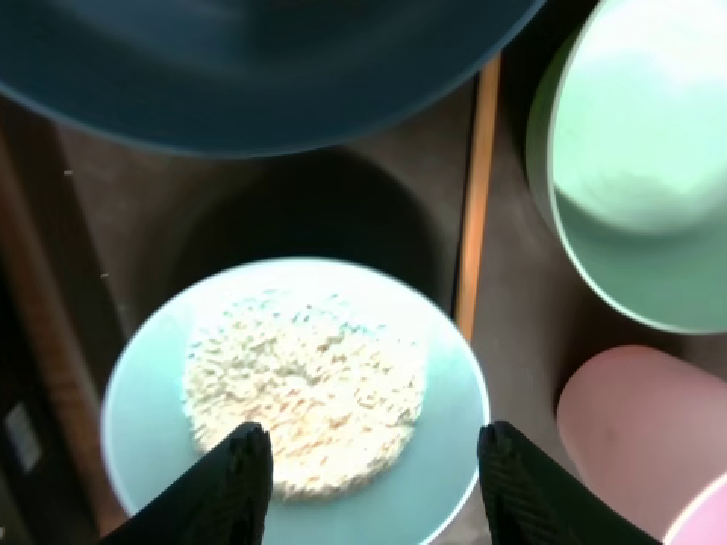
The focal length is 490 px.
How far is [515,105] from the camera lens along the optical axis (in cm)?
17.6

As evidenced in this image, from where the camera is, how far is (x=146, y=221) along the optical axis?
0.581 feet

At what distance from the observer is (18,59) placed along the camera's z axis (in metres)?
0.126

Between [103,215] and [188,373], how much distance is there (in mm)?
64

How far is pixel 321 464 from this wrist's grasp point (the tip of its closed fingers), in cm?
10.3

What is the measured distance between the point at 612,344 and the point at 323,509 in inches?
5.36

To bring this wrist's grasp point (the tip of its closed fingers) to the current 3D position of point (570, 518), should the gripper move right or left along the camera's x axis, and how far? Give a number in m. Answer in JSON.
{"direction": "right", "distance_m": 0.025}

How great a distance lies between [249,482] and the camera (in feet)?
0.271

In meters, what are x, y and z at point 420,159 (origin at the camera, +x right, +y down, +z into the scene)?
(0.021, -0.041, 0.179)

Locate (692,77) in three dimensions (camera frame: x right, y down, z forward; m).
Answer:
(0.119, -0.070, 0.175)

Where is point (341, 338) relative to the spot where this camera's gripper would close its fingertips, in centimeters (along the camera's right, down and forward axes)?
(-0.8, -1.0, 8.7)

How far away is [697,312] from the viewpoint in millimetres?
155

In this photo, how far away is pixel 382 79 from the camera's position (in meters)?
0.144

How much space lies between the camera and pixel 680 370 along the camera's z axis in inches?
6.85

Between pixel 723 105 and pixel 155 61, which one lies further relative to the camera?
pixel 723 105

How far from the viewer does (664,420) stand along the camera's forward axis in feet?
0.491

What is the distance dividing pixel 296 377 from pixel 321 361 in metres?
0.012

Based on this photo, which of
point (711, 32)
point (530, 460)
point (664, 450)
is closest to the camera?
point (530, 460)

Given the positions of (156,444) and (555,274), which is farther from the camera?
(555,274)

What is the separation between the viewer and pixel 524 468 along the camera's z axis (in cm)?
7.1

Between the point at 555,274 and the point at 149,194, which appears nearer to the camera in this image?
the point at 149,194

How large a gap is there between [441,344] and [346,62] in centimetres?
9.8

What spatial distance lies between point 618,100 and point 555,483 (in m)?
0.156

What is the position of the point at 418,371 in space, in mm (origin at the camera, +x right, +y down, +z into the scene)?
(21, 37, 184)

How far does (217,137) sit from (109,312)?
3.69 inches

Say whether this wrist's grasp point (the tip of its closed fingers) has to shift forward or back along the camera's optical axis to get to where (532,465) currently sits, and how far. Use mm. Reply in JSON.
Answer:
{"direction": "back", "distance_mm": 23}

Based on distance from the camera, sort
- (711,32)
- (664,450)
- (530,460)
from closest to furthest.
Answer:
1. (530,460)
2. (664,450)
3. (711,32)
